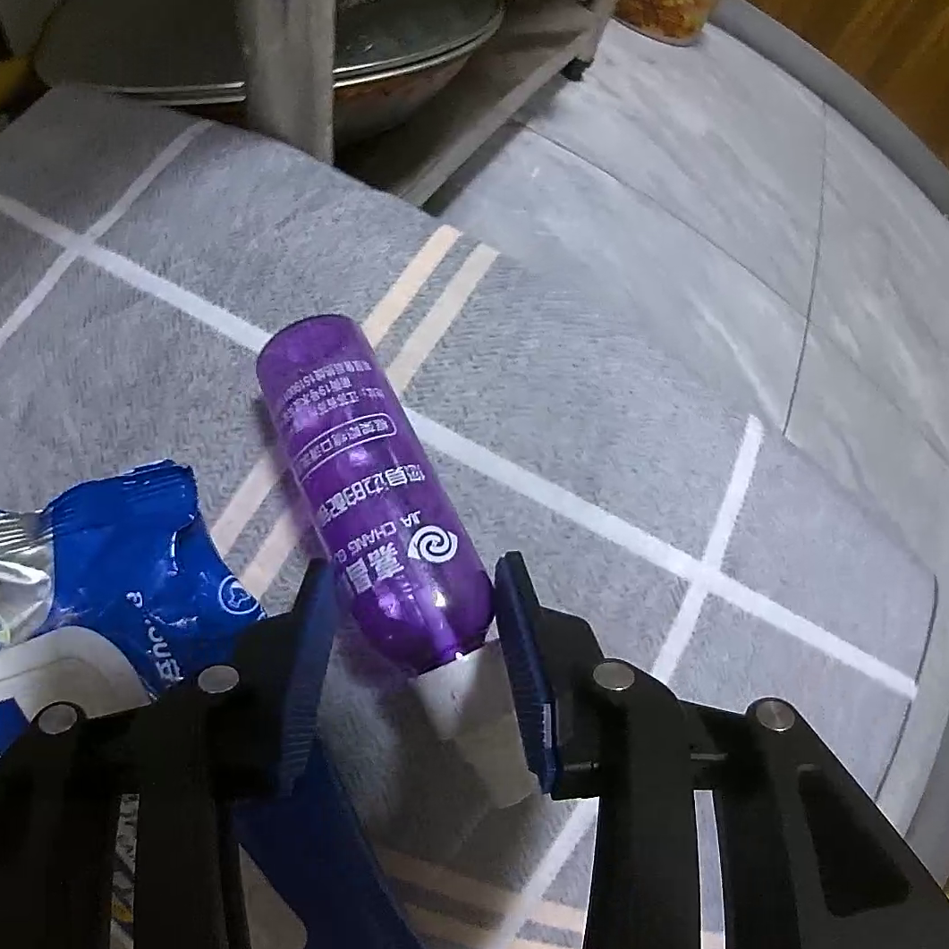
With col = 1 - int(2 * x / width), which index would the blue-white packet located at (122, 560) get, column 0 or column 1?
Options: column 1 | column 0
Answer: column 1
Leave the rightmost of the two items and take the other. Which one gets taken, the blue-white packet located at (122, 560) or the purple spray bottle located at (410, 568)?
Options: the blue-white packet | the purple spray bottle
Answer: the blue-white packet
